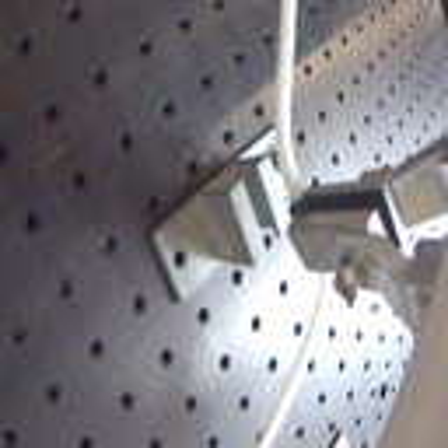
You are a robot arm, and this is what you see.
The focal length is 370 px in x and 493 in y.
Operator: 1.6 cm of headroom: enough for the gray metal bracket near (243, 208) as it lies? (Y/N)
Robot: N
